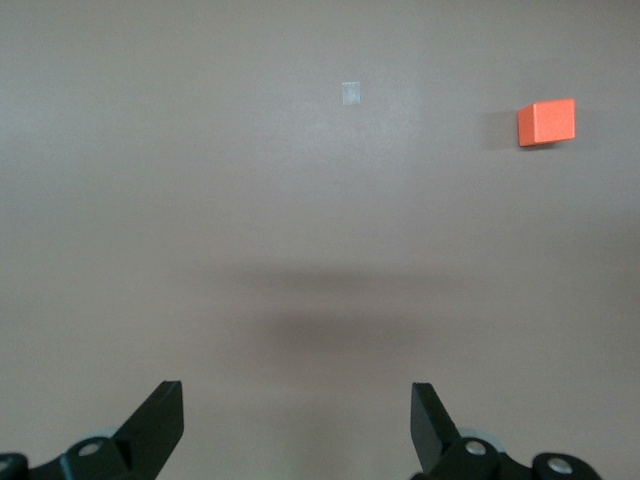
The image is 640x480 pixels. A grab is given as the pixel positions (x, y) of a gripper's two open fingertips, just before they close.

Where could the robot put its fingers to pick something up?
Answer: [[532, 94], [551, 154]]

